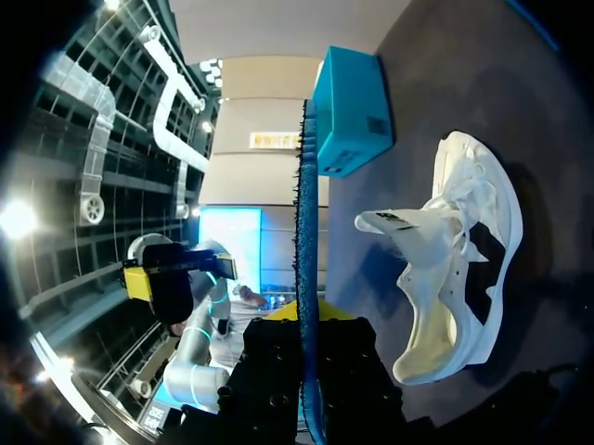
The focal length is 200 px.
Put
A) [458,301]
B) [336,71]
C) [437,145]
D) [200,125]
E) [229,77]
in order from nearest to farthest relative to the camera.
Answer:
1. [458,301]
2. [437,145]
3. [336,71]
4. [229,77]
5. [200,125]

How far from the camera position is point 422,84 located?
24.2 centimetres

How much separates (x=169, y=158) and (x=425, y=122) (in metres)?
6.00

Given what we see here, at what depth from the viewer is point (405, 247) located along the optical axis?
112 millimetres

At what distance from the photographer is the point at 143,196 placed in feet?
11.46

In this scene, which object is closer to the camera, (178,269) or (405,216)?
(405,216)

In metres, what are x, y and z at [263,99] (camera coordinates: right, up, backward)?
(-0.617, 1.681, -2.107)

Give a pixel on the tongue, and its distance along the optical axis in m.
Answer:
(394, 222), 0.125 m

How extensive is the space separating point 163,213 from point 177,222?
742 millimetres

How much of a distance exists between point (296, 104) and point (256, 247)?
1.85 m

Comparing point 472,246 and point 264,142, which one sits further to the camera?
point 264,142

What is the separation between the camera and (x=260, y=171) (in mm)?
2044

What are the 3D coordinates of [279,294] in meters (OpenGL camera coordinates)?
(-0.340, -0.742, -2.082)

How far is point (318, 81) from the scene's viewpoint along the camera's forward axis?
1.675 ft

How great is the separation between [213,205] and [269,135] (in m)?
1.05

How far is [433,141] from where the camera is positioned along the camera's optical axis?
9.93 inches

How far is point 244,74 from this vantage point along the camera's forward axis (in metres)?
1.64

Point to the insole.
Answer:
(305, 233)

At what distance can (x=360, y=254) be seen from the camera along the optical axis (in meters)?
0.56
